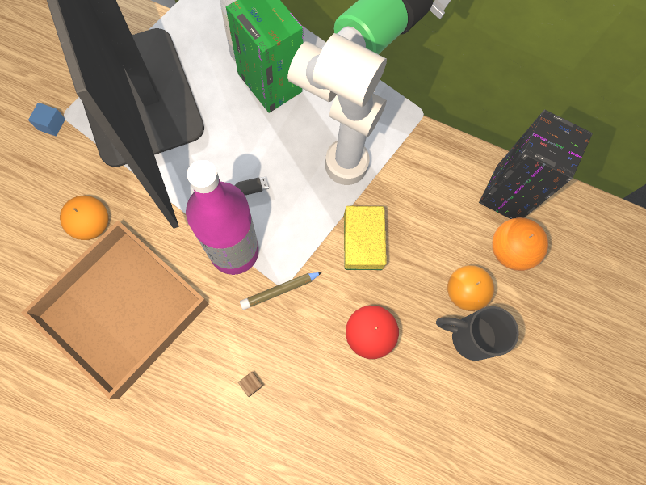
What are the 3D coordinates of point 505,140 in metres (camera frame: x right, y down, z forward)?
(0.497, -0.278, 1.524)

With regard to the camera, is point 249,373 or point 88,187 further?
point 88,187

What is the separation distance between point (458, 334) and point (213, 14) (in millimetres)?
673

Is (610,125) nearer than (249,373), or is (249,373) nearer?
(249,373)

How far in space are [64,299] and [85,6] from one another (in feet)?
1.371

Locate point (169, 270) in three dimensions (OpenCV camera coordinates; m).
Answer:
(-0.220, 0.040, 0.802)

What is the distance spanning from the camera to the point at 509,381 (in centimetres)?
82.4

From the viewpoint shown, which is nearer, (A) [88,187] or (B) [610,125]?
(A) [88,187]

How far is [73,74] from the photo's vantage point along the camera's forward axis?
0.423 metres

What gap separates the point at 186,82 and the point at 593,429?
2.699 ft

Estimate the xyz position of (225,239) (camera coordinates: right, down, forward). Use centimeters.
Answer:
(-11.6, -0.3, 67.0)

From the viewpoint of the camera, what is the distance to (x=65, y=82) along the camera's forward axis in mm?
925

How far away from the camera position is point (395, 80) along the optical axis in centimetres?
149.1

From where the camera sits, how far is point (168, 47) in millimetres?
938

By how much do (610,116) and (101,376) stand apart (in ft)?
3.853

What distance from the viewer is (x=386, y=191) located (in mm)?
897

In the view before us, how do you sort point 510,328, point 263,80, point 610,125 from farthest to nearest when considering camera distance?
1. point 610,125
2. point 263,80
3. point 510,328

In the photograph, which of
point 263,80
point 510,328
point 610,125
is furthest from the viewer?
point 610,125

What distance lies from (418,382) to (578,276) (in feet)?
0.998

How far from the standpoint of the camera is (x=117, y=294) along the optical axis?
32.69 inches

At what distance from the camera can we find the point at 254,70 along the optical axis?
84.6 centimetres

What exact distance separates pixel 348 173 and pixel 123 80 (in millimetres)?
344

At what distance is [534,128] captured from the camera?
2.436 feet
